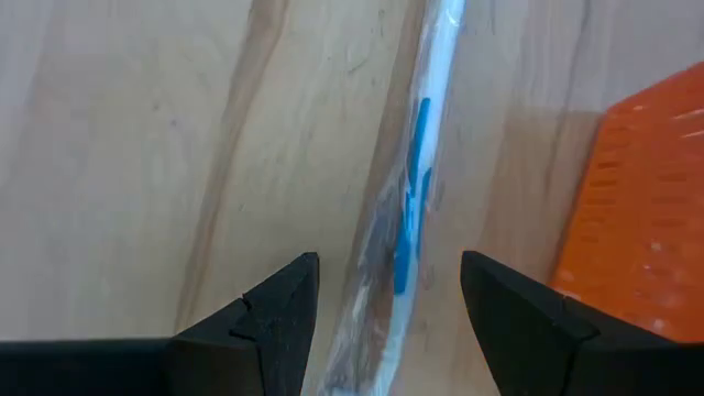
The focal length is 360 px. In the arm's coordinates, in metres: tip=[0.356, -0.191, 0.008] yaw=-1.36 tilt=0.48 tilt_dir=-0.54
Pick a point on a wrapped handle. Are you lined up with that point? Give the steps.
Wrapped handle: at (385, 330)
Where the gripper would land: (377, 259)
Offset right in the image ≈ 0.003 m
Offset up in the image ≈ -0.024 m
Image right, in the arm's axes = (cos(yaw), sin(yaw)) = (cos(-1.36), sin(-1.36)) = (0.209, -0.978)
Image up, in the arm's axes = (-sin(yaw), cos(yaw)) = (0.978, 0.209)
Move = offset right · image right + offset up · image up = 0.003 · (0.209, -0.978) + (-0.024) · (0.978, 0.209) = (-0.023, -0.008) m
Target = tip + move = (0.356, -0.191) + (-0.023, -0.008) = (0.333, -0.199) m
Length of the move = √((-0.023)² + (-0.008)²) = 0.024 m
Lined up (within 0.02 m)? 0.024 ≥ 0.02, so no
